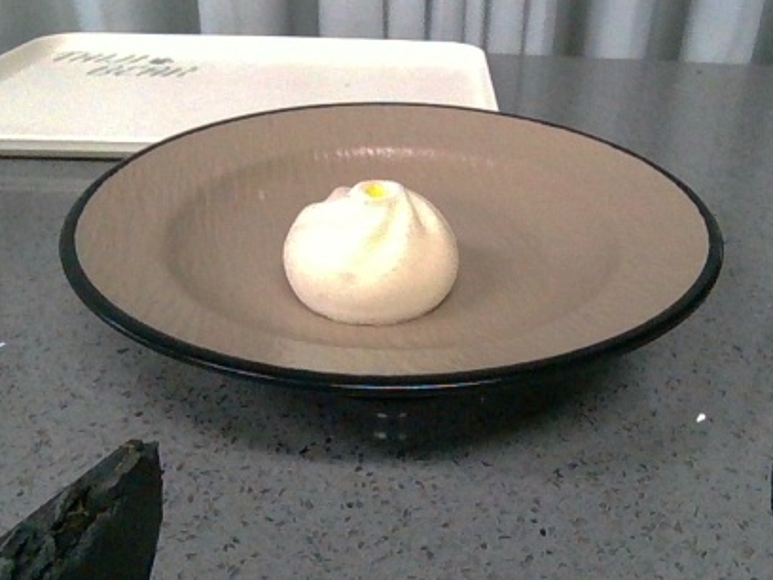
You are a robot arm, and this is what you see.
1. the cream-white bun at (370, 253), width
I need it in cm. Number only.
5.7
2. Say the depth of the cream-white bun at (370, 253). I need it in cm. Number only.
23.1
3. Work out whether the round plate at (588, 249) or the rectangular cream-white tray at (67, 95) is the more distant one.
rectangular cream-white tray
